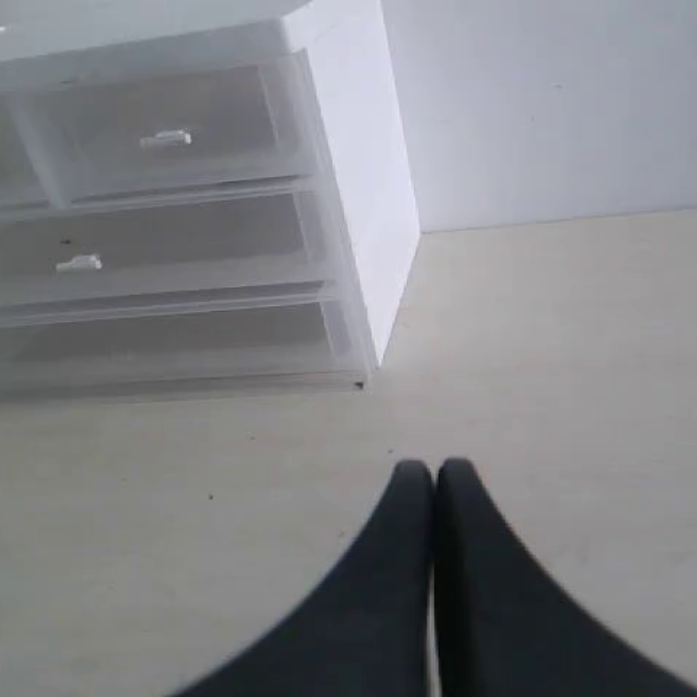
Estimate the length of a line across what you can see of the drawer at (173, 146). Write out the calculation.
Actual size ≈ 6.4 cm
Opposite edges: (166, 78), (177, 186)
Apparent size = √((177 - 166)² + (186 - 78)²) = 109 px
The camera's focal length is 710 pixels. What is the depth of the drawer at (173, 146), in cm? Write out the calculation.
Distance = focal length × actual size / apparent size = 710 × 6.4 / 109 = 41.7 cm
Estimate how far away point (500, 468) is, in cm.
40.1
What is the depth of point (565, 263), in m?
0.60
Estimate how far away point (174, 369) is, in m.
0.52
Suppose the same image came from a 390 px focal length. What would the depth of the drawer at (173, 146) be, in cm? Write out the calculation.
Distance = focal length × actual size / apparent size = 390 × 6.4 / 109 = 22.9 cm
